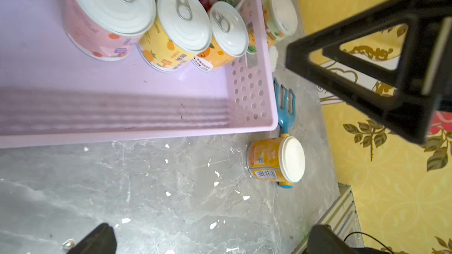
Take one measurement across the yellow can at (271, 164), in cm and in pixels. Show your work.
Real size ≈ 9.2 cm
Edge pixels: (249, 171), (304, 155)
Apparent size = √((304 - 249)² + (171 - 155)²) = 57 px
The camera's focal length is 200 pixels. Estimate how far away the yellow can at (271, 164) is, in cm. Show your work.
Depth = focal length · real size / apparent size = 200 · 9.2 / 57 = 32.3 cm
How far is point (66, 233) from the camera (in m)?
0.188
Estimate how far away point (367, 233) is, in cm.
62.7
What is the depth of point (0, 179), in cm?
16.6
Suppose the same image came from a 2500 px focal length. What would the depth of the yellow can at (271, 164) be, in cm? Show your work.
Depth = focal length · real size / apparent size = 2500 · 9.2 / 57 = 403.5 cm
